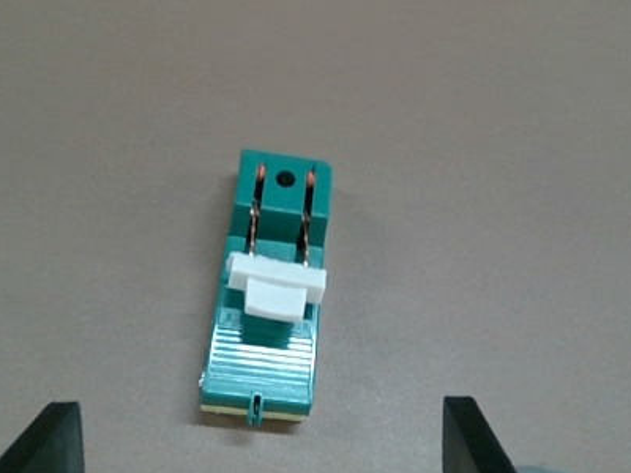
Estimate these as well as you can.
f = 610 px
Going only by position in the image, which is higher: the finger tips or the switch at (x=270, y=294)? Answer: the switch at (x=270, y=294)
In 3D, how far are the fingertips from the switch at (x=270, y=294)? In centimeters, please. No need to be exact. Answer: 7
